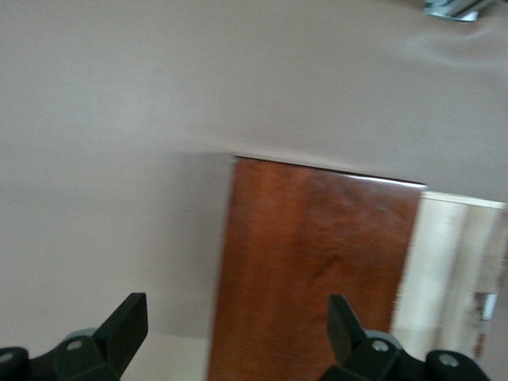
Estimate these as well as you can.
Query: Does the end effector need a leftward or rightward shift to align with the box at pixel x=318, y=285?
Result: Right.
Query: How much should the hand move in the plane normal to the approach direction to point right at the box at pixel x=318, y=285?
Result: Right: 3.8 inches and down: 3.4 inches.
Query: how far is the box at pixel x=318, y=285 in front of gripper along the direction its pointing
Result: Roughly 10.0 inches.
